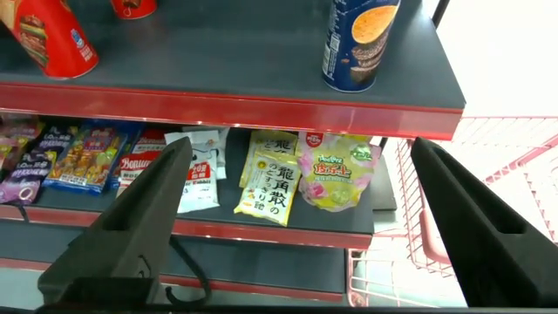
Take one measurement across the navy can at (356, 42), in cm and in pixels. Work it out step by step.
Real span: about 5.9 cm
Edge pixels: (327, 38), (384, 47)
Span in pixels = sqrt((384 - 327)^2 + (47 - 38)^2) = 58 px
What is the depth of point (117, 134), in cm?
81.0
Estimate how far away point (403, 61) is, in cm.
37.2
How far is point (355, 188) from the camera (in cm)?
63.9
